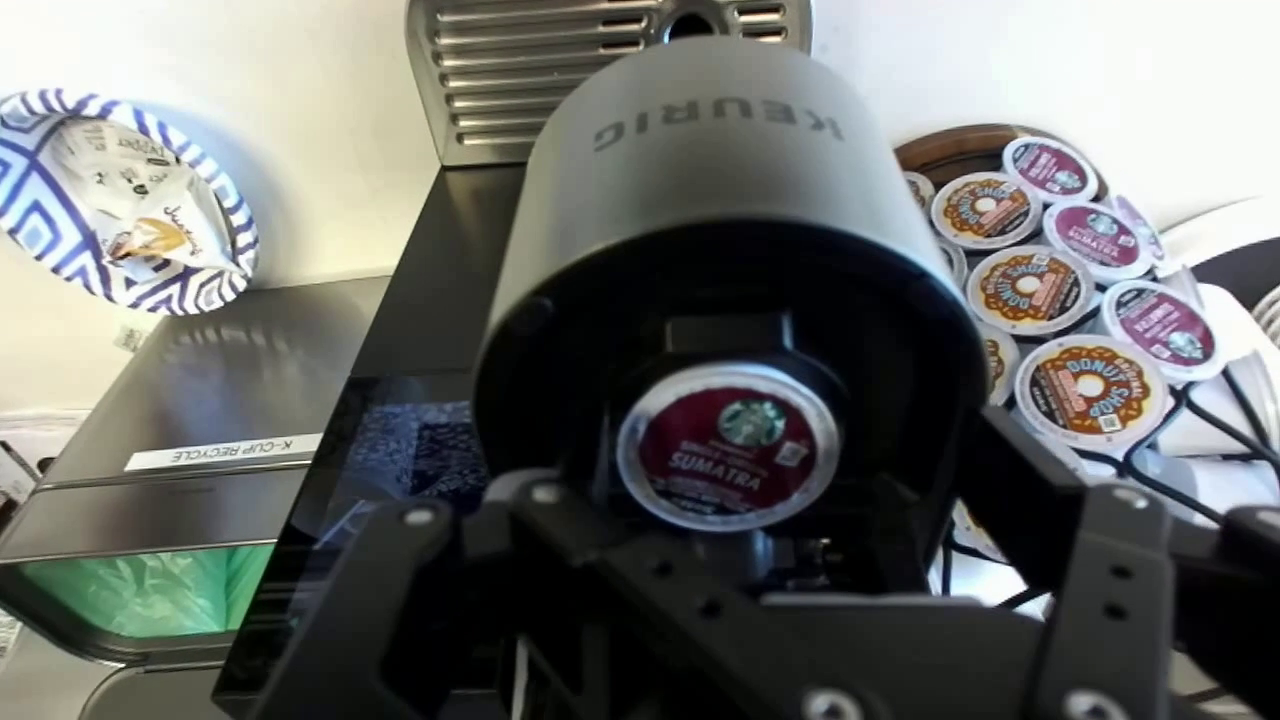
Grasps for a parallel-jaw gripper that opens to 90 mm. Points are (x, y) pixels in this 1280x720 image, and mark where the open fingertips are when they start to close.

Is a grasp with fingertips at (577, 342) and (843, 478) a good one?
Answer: Yes

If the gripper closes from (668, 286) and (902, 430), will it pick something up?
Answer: No

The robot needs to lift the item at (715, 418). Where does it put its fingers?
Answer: [[567, 442], [896, 390]]

